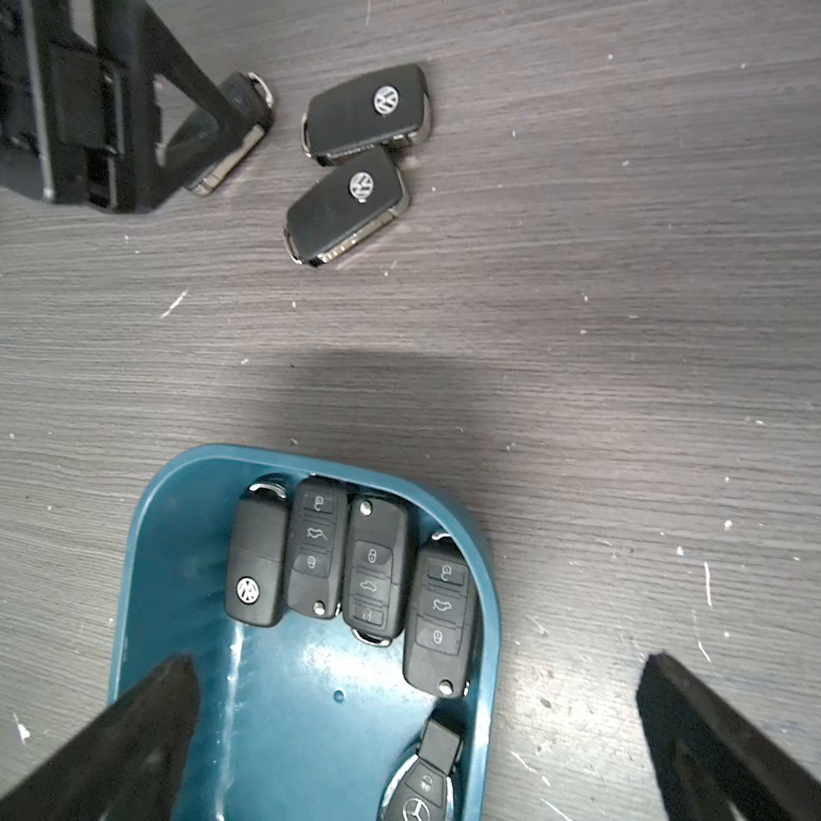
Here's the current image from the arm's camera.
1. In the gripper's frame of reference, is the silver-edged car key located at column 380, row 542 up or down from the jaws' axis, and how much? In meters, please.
down: 0.057 m
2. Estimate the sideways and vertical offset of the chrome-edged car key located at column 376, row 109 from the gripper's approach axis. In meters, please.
left: 0.030 m, up: 0.111 m
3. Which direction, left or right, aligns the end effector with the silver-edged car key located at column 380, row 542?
left
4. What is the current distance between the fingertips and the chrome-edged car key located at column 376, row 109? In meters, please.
roughly 0.231 m
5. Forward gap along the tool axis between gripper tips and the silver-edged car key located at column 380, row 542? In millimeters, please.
roughly 103 mm
